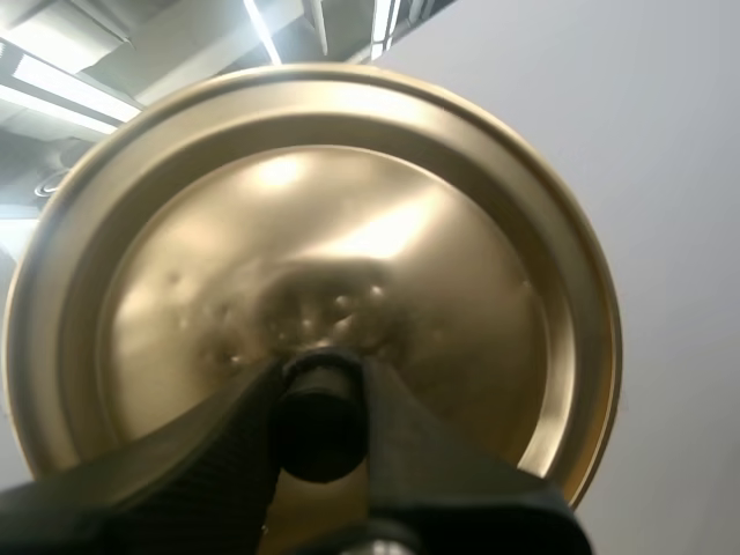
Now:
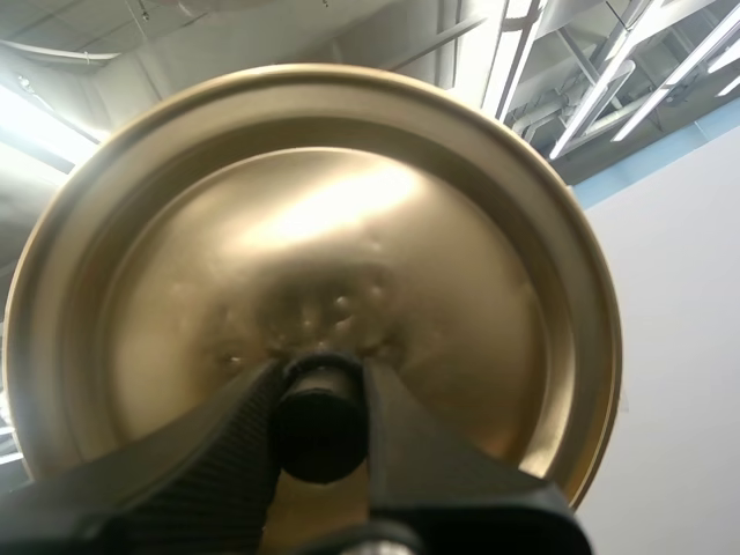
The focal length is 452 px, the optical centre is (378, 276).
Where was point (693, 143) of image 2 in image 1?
out of view
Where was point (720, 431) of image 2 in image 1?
[644, 241]
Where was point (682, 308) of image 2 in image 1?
[613, 99]
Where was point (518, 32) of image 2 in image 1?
out of view
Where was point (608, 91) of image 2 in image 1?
out of view
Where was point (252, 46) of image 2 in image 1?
out of view
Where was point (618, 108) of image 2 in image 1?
out of view
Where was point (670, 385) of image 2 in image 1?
[595, 195]
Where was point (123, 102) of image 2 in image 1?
out of view
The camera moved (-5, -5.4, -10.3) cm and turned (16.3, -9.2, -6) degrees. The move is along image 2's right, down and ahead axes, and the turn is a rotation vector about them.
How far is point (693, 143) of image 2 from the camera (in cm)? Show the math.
Match in image 1: out of view, so can't triangulate
Estimated depth ≈ 451.4 cm
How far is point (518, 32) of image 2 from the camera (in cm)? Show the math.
Match in image 1: out of view, so can't triangulate
Estimated depth ≈ 190.4 cm
